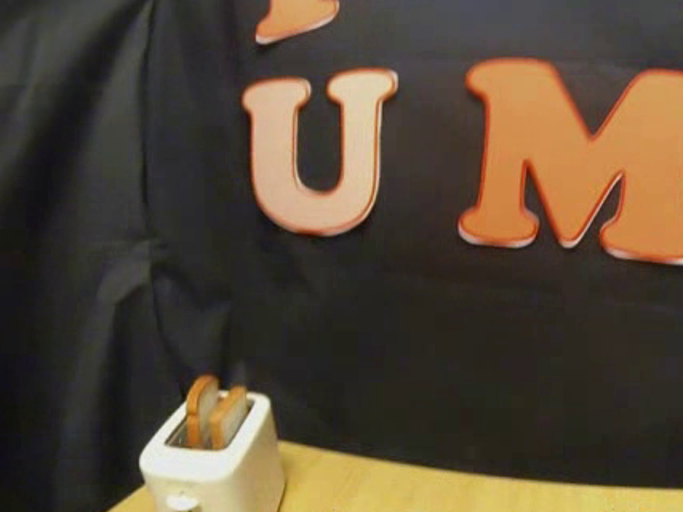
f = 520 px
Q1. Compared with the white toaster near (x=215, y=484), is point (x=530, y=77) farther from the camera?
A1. yes

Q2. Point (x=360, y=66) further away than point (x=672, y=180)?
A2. yes

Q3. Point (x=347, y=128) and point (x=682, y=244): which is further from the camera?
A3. point (x=347, y=128)

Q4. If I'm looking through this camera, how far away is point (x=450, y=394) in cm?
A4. 82

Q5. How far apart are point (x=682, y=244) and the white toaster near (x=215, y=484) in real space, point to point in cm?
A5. 69

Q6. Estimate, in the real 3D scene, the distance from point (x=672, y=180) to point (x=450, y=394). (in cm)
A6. 52

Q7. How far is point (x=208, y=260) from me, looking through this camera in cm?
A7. 102

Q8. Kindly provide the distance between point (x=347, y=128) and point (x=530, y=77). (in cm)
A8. 30

